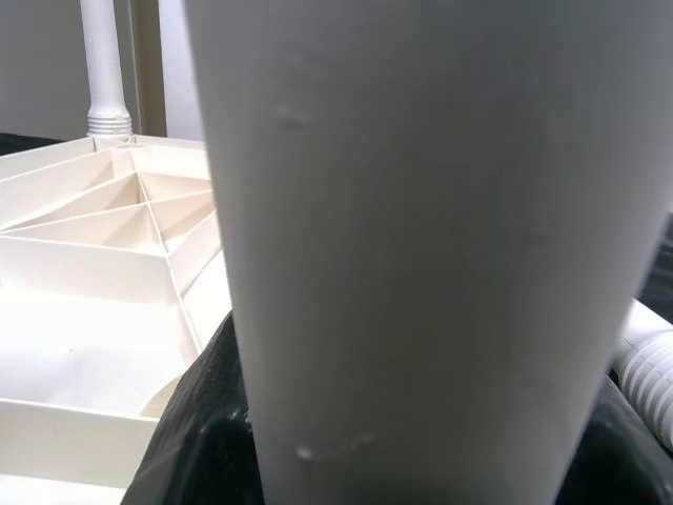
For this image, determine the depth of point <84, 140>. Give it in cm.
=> It's roughly 51.7 cm from the lens.
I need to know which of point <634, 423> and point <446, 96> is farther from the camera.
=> Probably point <634, 423>.
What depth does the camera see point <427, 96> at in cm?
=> Its depth is about 4.0 cm.
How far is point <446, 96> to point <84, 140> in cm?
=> Somewhere around 58.5 cm.
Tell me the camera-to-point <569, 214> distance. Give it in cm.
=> Its depth is about 4.6 cm.
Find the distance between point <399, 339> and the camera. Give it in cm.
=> Estimated at 4.9 cm.
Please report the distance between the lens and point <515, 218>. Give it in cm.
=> Estimated at 4.4 cm.
